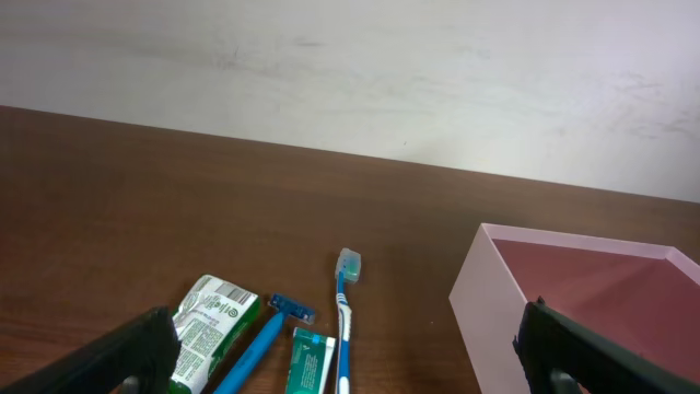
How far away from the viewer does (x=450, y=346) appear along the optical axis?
306 mm

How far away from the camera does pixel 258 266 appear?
0.351 metres

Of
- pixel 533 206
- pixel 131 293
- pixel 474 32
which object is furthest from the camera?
pixel 533 206

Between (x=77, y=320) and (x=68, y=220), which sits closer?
(x=77, y=320)

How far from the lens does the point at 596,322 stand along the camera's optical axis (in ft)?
1.177

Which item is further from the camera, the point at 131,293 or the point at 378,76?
the point at 378,76

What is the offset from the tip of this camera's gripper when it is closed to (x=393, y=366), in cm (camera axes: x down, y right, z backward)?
(10.0, 3.4, -18.5)

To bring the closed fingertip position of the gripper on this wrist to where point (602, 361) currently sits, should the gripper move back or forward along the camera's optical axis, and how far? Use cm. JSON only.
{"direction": "back", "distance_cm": 3.0}

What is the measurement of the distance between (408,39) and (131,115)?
1.539ft

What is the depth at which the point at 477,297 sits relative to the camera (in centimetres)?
30.6

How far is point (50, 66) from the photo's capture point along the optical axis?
54.9 cm

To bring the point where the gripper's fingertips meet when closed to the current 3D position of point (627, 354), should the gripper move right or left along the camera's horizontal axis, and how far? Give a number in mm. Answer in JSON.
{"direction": "right", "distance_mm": 53}

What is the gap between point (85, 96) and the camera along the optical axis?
1.879 feet

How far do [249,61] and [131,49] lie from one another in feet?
0.589

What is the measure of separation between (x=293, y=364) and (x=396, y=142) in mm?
448

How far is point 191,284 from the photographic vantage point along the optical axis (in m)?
0.317

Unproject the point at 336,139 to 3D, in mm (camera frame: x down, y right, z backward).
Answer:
(-101, -26, -622)

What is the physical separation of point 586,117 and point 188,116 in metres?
0.681

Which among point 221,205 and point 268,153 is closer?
point 221,205

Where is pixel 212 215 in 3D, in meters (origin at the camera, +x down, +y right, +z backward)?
(0.020, -0.161, -0.412)

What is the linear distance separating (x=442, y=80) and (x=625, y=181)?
425mm

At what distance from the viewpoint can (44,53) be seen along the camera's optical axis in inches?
21.20

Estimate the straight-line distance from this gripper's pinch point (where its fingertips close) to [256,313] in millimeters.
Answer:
211

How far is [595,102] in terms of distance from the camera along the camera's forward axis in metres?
0.596

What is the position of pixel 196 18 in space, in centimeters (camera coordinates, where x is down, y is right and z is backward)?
(-26.4, -22.8, -51.9)

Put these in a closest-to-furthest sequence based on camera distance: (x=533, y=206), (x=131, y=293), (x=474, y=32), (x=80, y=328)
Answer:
(x=80, y=328) → (x=131, y=293) → (x=474, y=32) → (x=533, y=206)

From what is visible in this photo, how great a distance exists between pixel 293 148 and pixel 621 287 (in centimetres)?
48.5
